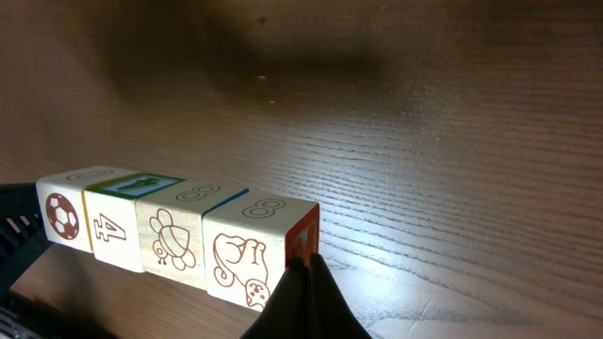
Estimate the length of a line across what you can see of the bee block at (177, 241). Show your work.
Actual span ≈ 3.9 cm
Opposite edges: (166, 277), (196, 181)
Span in pixels = √((196 - 166)² + (277 - 181)²) = 101 px
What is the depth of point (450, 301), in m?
0.195
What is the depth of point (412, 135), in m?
0.177
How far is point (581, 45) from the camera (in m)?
0.139
